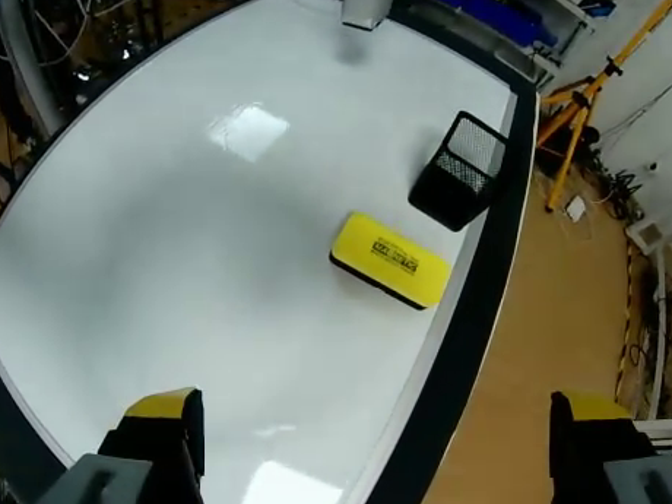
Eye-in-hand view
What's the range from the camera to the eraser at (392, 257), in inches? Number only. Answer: 10.9
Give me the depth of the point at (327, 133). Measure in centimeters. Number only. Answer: 35.6
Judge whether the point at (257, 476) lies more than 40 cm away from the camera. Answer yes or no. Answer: no
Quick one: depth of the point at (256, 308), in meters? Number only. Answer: 0.267
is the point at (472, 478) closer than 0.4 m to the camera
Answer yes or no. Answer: no
